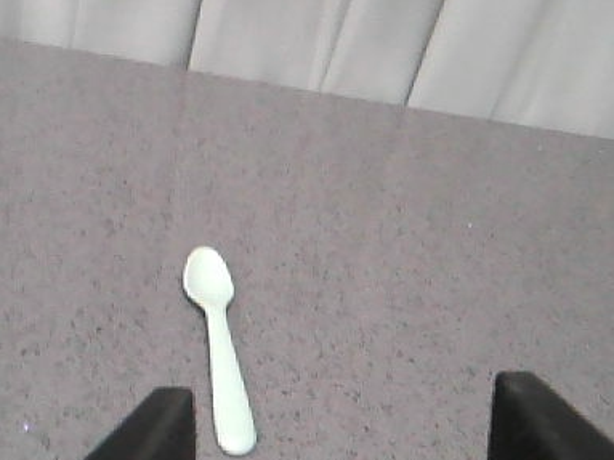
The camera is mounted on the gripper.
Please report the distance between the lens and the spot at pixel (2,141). 59.3 cm.
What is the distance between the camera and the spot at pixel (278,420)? Somewhere near 45.1 cm.
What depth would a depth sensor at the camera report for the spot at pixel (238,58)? About 75.9 cm.
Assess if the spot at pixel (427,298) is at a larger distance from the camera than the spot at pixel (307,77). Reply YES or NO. NO
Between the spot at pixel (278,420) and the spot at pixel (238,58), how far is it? The distance is about 41.5 cm.
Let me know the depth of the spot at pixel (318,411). I'd say 46.4 cm.
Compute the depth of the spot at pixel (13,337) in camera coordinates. Roughly 45.2 cm from the viewpoint.
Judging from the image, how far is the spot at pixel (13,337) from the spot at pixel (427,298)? Best guess: 27.9 cm.
